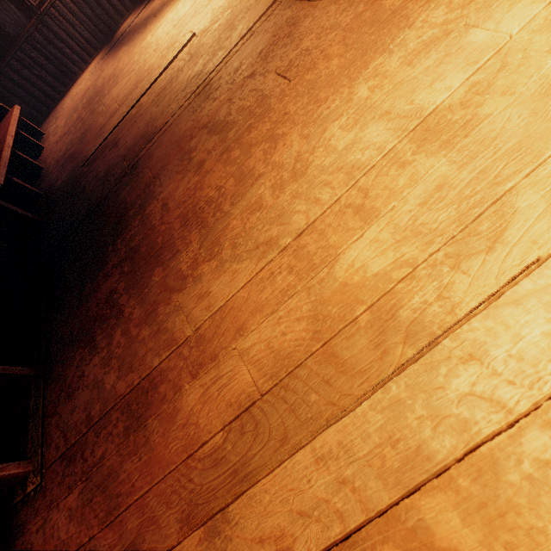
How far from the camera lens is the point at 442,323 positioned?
89 centimetres

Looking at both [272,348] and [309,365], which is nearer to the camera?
[309,365]

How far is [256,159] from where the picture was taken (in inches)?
66.3

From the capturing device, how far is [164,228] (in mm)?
1908

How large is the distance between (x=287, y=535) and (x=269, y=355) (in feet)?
1.87

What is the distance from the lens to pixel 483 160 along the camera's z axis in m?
1.01

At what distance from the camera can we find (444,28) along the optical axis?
1.33 meters

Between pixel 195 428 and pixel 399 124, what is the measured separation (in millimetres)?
1637

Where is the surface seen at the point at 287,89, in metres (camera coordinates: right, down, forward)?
(0.08, -1.21, 1.79)

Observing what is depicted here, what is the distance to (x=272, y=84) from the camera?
1.90 meters

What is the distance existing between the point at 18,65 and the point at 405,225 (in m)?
7.29

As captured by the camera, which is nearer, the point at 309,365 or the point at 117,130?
the point at 309,365

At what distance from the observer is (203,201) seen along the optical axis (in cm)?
180

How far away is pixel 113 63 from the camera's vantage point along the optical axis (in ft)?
14.5

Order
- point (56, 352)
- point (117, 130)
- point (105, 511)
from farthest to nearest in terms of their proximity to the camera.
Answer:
point (117, 130) → point (56, 352) → point (105, 511)

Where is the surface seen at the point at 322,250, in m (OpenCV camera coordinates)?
(0.21, -0.11, 1.21)

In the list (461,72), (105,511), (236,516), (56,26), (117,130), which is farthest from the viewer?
(56,26)

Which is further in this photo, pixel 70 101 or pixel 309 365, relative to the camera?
pixel 70 101

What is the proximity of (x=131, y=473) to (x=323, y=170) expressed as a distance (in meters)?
1.72

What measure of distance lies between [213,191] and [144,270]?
0.70 m

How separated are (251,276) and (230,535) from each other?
38.9 inches

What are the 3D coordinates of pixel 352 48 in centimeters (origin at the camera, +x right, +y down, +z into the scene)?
(45, -133, 161)

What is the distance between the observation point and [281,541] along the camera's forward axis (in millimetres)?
878
